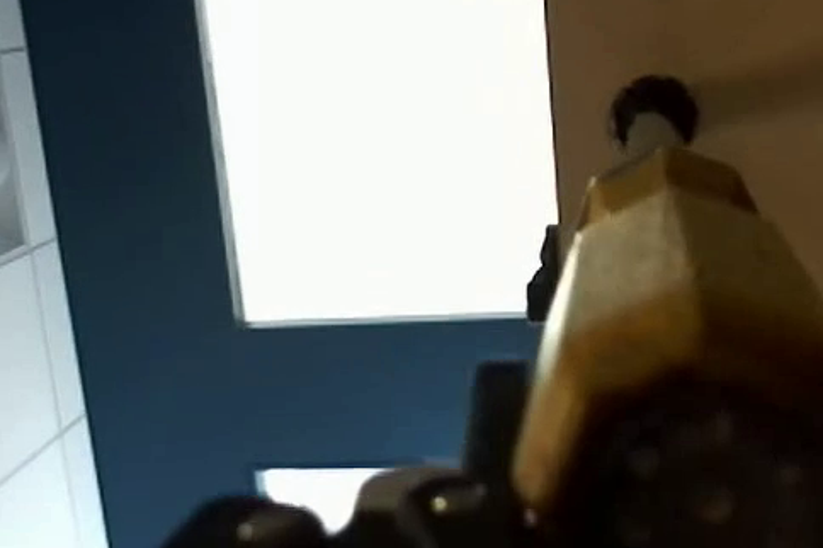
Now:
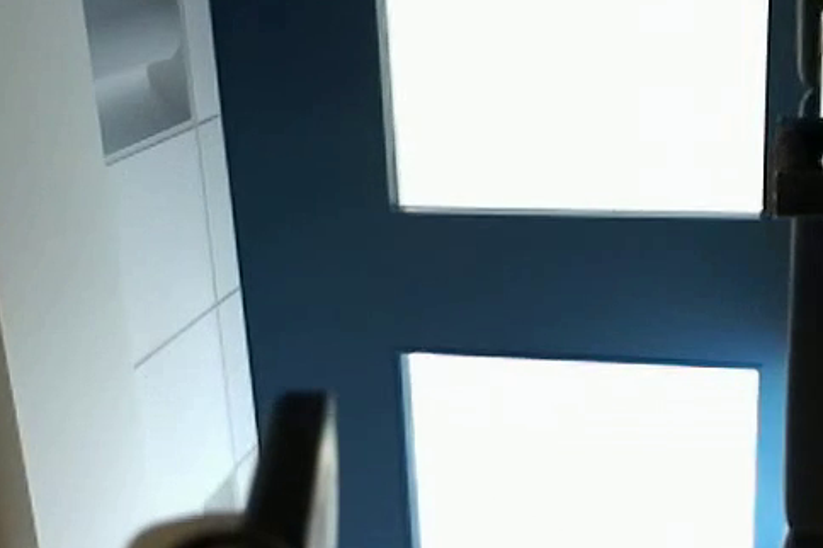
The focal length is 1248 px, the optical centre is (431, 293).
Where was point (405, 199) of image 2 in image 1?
[250, 315]
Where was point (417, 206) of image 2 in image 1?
[263, 321]
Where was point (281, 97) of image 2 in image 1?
[117, 218]
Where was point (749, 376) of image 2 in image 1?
hidden
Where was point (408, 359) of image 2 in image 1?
[264, 476]
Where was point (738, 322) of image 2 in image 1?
hidden
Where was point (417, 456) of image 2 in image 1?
out of view
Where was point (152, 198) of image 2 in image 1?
out of view
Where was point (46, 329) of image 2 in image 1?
out of view
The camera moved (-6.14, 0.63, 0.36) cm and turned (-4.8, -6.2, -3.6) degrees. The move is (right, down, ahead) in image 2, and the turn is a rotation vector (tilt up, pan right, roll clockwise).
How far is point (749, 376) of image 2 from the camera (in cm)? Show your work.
Same point in image 1: hidden, so can't triangulate
Depth ≈ 419.1 cm
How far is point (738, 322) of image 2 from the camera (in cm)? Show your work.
Same point in image 1: hidden, so can't triangulate
Depth ≈ 416.2 cm
